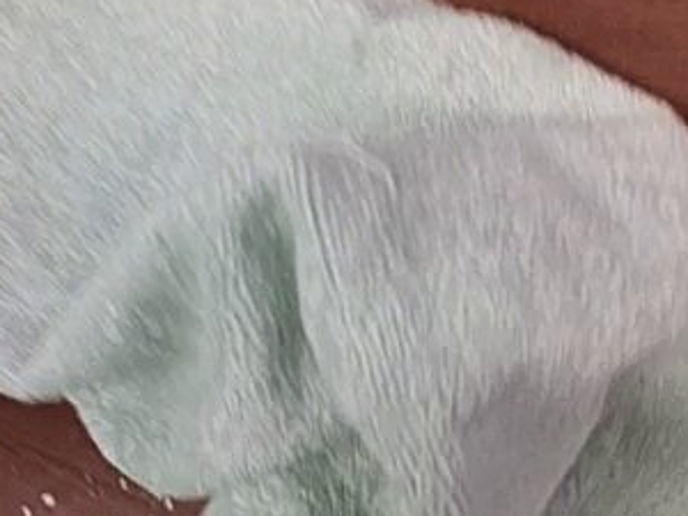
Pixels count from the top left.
Prompt: What is the distance between the camera and the spot at pixel (622, 95)? Use centimetres. A rough figure will do.
Response: It's about 19 centimeters away.

Prompt: Estimate how far from the lens the spot at pixel (485, 88) is. Use centimetres. A rough figure will do.
Response: Somewhere near 20 centimeters.

Prompt: Tell me how much more distant the spot at pixel (423, 74) is than the spot at pixel (620, 168). Use centimetres. A rough figure will do.
Response: Depth difference is 3 centimeters.

Prompt: what is distance of the spot at pixel (546, 411) to the camera
Use centimetres. A rough figure will do.
Response: Maybe 16 centimeters.

